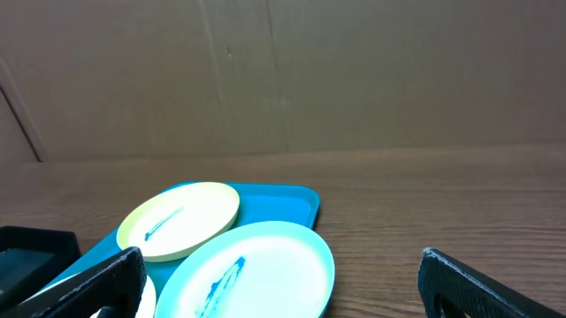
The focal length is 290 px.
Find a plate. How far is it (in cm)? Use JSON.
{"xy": [258, 274], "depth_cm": 32.8}
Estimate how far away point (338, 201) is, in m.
0.444
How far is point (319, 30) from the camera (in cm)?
53.4
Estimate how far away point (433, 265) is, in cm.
8.6
